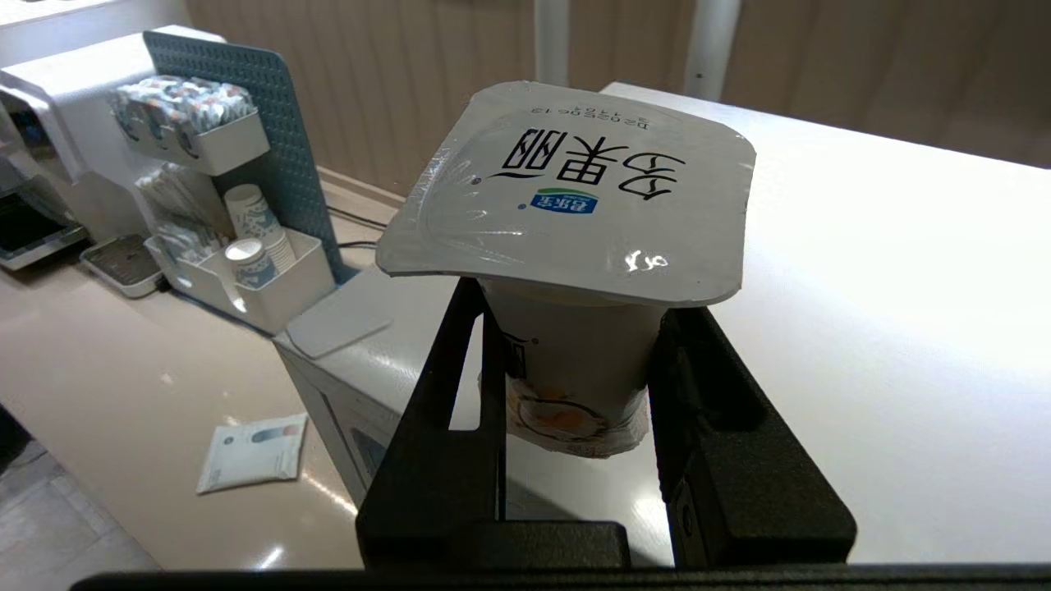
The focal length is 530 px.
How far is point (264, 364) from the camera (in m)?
0.84
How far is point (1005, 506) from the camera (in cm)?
15.1
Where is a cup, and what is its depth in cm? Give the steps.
Location: (246, 253)
Edges: (239, 240), (261, 285)
Apparent span = sqrt((261 - 239)^2 + (285 - 240)^2) = 50 px
True span: about 7.9 cm
Distance from the camera = focal length * true span / apparent span = 530 * 7.9 / 50 = 83.7 cm
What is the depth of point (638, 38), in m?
0.69
